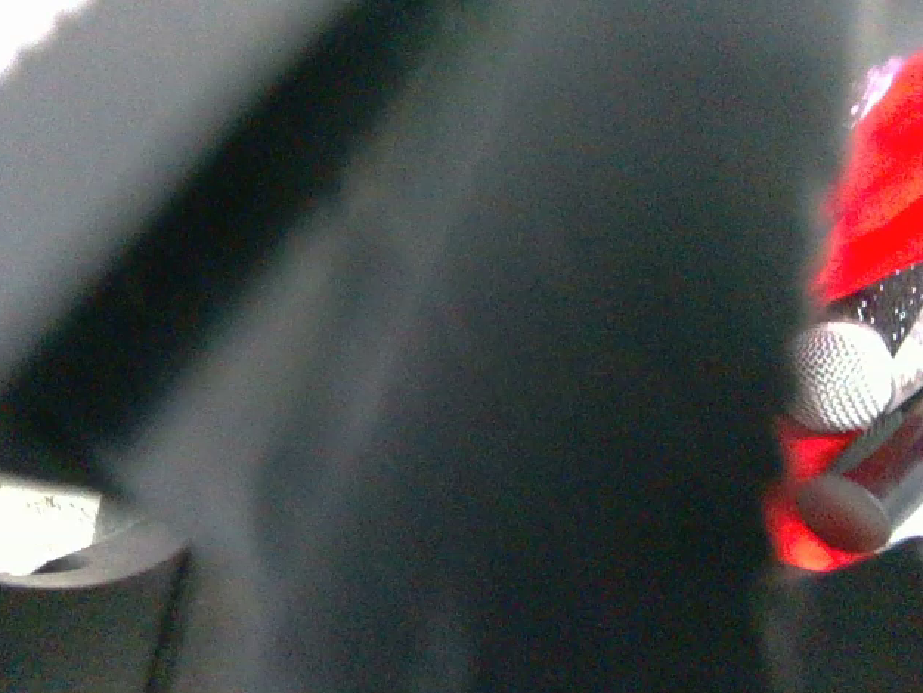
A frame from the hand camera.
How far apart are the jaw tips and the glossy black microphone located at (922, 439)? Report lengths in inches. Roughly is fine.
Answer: 10 inches
